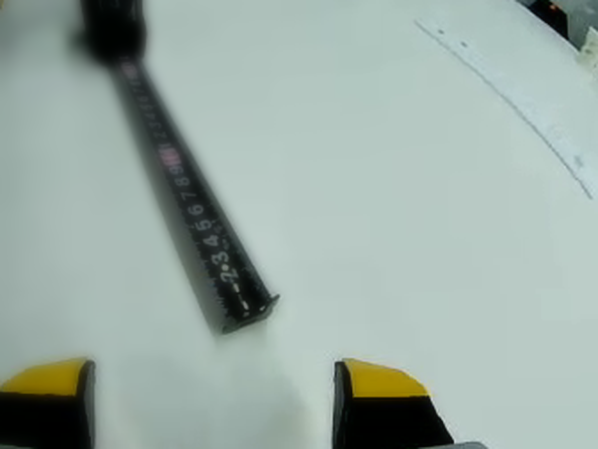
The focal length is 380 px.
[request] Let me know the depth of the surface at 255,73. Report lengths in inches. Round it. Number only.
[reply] 11
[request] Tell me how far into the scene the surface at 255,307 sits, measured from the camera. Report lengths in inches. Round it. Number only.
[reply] 6
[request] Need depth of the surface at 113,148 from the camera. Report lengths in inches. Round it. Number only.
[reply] 8
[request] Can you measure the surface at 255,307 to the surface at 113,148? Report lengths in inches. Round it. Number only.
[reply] 5
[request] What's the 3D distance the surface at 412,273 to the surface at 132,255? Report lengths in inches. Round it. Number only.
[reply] 6
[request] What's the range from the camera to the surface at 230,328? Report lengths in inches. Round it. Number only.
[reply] 7
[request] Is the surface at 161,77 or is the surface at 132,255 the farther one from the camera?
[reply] surface at 161,77
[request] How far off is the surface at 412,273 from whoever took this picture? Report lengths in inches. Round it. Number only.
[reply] 8
